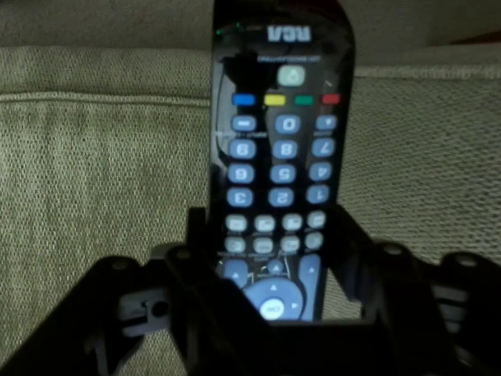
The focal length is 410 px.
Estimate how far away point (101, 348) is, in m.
0.095
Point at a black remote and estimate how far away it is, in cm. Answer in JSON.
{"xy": [284, 44], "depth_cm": 12.5}
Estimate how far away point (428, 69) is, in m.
0.248
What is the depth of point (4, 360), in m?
0.335
